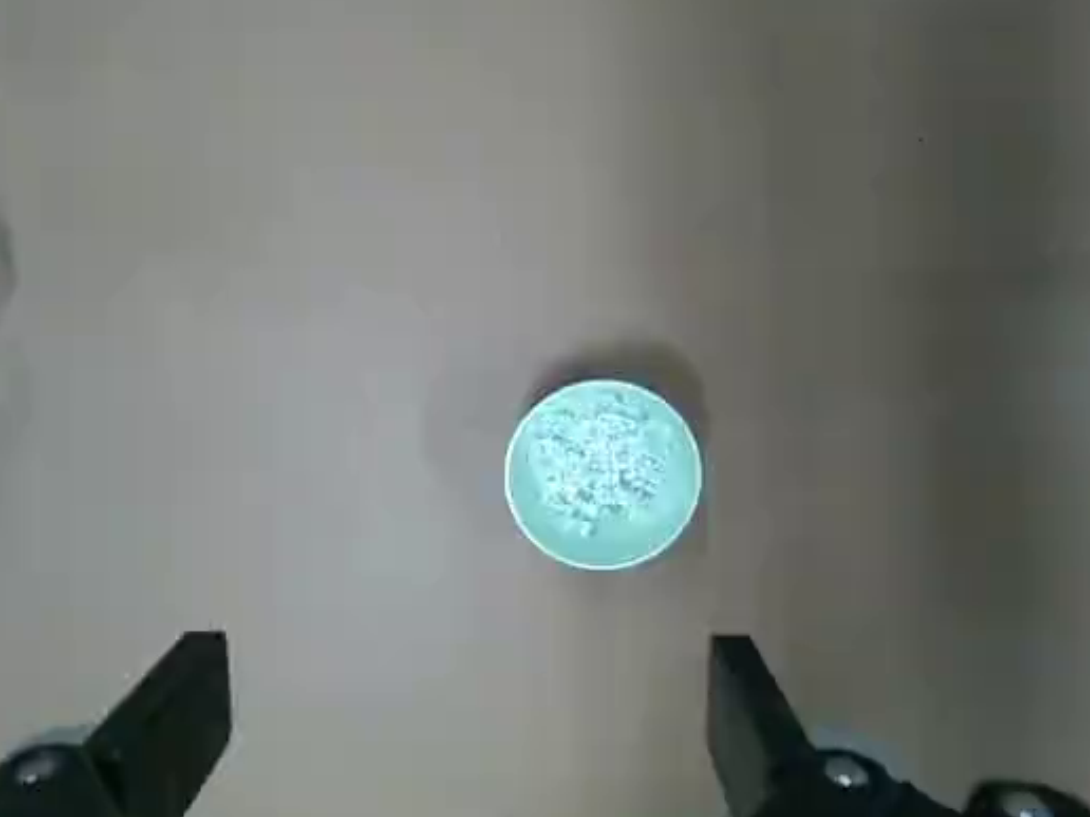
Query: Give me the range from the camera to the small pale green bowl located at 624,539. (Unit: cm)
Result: 59.2 centimeters
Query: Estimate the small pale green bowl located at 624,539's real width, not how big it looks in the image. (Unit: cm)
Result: 13.6 centimeters
